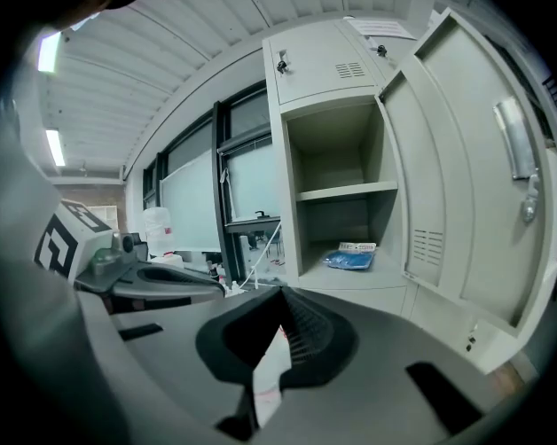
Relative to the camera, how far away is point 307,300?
0.260ft

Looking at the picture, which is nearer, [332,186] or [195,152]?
[332,186]

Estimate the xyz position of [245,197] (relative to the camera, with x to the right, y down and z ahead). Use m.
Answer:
(-0.329, -0.250, 1.292)

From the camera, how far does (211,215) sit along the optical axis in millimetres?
1463

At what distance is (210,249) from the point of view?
1525 mm

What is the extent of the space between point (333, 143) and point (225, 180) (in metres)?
1.14

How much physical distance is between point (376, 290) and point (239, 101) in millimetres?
2077

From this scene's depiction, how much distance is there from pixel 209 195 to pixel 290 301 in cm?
162.6

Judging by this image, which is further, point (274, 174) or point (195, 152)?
point (195, 152)

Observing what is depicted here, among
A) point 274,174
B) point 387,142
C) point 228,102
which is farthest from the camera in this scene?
point 228,102

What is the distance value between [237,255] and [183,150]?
192.4 cm

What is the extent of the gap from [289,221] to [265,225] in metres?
0.85

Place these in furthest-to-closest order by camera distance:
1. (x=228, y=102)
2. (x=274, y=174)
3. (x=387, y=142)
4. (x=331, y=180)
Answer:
(x=228, y=102) > (x=274, y=174) > (x=331, y=180) > (x=387, y=142)

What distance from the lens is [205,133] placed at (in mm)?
1517

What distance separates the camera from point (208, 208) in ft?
4.83

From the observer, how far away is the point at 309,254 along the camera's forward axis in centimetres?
48.3

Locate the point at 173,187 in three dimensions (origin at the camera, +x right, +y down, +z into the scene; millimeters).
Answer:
(-1720, -569, 1839)

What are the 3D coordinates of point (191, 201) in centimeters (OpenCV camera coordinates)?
(-118.0, -28.0, 162.2)

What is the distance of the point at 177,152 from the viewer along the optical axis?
185.3 cm

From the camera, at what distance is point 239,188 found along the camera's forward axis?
1308 mm

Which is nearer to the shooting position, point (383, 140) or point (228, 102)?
point (383, 140)

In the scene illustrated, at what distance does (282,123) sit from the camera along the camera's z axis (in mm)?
299

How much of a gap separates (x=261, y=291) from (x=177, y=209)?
2.31 m
